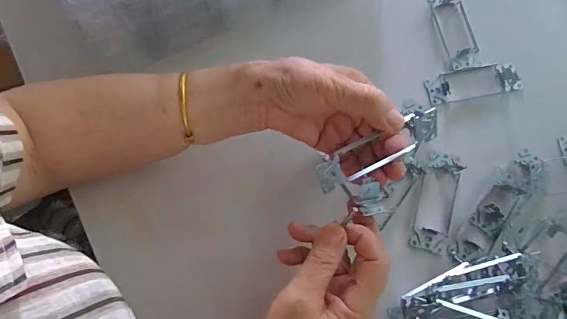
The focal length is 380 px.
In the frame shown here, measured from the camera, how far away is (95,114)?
325mm

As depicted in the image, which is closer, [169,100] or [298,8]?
[169,100]

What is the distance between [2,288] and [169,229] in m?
0.176

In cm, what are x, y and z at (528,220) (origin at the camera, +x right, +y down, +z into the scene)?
(23.6, 5.8, 37.0)

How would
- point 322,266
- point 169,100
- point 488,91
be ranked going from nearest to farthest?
point 322,266 < point 169,100 < point 488,91

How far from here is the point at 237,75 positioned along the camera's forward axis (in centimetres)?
32.4

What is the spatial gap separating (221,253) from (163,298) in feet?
0.216

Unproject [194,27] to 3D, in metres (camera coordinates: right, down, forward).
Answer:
(-0.093, -0.138, 0.403)

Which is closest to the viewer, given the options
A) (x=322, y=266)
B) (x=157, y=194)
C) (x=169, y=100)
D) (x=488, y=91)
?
(x=322, y=266)

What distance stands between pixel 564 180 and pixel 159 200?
0.409 m

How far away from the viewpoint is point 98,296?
24.8cm

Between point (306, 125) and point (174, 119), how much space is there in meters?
0.117

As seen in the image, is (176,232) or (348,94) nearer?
(348,94)

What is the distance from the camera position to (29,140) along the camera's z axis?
317 millimetres

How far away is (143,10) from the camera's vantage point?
1.139 feet

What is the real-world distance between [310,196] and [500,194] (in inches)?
7.58

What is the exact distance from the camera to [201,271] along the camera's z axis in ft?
1.216

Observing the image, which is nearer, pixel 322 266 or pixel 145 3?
pixel 322 266

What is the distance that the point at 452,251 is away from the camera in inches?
15.00

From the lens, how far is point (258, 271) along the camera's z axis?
375mm

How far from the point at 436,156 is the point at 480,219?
77 mm

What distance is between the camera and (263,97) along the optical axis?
32.2 centimetres

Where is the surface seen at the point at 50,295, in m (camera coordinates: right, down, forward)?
(-0.137, 0.080, 0.226)
